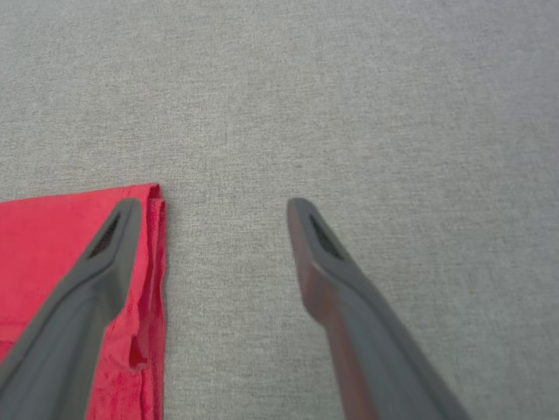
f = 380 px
Operator: Between the point at [389, 255] and the point at [244, 57], which is at greater depth?
Robot: The point at [244, 57]
Operator: Compute the depth of the point at [523, 358] in camera coordinates.
Robot: Approximately 20.2 cm
Operator: Which is closer to the camera if you compare the point at [86, 97] and the point at [548, 374]?
Robot: The point at [548, 374]
Operator: Between the point at [86, 97] and the point at [523, 358], how far is it?
Robot: Approximately 31.5 cm
Operator: Work out which of the point at [383, 27] and the point at [217, 388] is closer to the camera.
Robot: The point at [217, 388]
